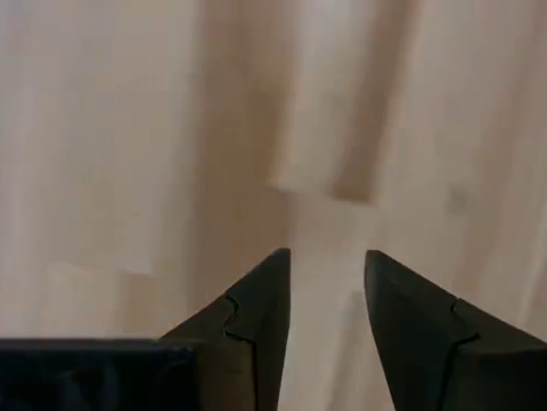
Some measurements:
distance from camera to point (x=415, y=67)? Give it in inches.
5.9
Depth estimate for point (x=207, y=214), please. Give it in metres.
0.157
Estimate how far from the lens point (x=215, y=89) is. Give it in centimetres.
15.1
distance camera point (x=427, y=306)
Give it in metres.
0.069
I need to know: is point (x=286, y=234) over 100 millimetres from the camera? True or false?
true
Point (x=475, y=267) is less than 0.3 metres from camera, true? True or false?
true
